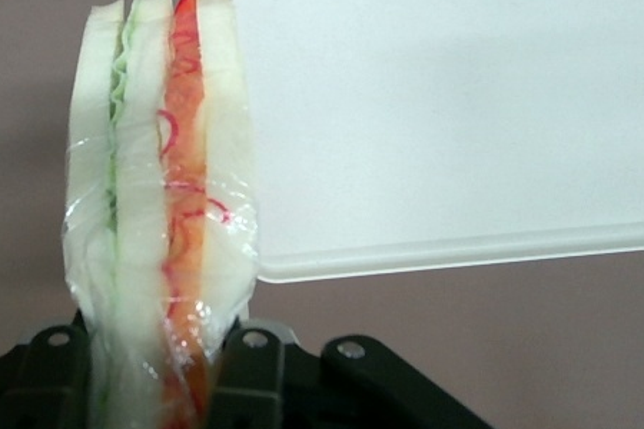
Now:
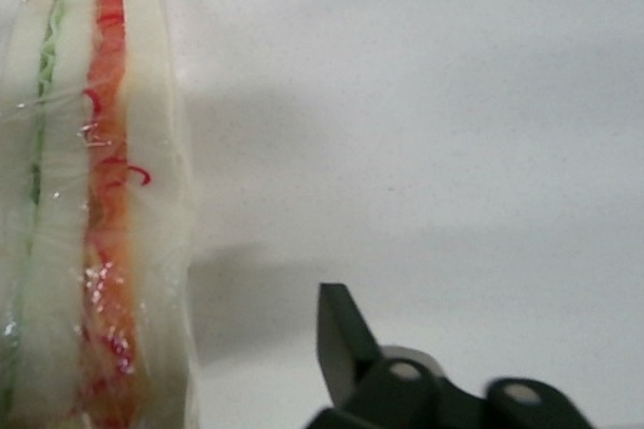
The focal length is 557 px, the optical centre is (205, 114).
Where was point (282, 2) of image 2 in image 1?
[383, 19]
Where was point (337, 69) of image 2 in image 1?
[409, 51]
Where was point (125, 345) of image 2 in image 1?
moved
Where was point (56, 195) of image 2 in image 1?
moved
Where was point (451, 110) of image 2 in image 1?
[464, 70]
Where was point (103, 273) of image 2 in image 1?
moved
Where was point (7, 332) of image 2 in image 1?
moved
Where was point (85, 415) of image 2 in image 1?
moved
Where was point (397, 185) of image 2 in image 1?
[437, 107]
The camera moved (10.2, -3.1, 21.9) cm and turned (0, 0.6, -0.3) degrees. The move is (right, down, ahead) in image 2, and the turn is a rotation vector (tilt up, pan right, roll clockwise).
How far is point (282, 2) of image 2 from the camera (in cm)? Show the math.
Same point in image 1: (383, 19)
Lens distortion: small
Corrected for the turn = (383, 19) rotated by (0, -0.6, 0.3) degrees = (377, 20)
Parallax in x = 377 − 282 = 95 px
Pixels from centre = 377 − 205 = 172 px
Depth = (focal length × move right − pixels from centre × move ahead) ÷ parallax = (557 × 10.2 − 172 × 21.9) ÷ 95 = (5681.4 − 3766.8) ÷ 95 = 1914.6 ÷ 95 = 20.2 cm
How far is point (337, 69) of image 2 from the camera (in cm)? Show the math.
Same point in image 1: (409, 51)
Lens distortion: small
Corrected for the turn = (409, 51) rotated by (0, -0.6, 0.3) degrees = (403, 52)
Parallax in x = 403 − 337 = 66 px
Pixels from centre = 403 − 205 = 198 px
Depth = (focal length × move right − pixels from centre × move ahead) ÷ parallax = (557 × 10.2 − 198 × 21.9) ÷ 66 = (5681.4 − 4336.2) ÷ 66 = 1345.2 ÷ 66 = 20.4 cm
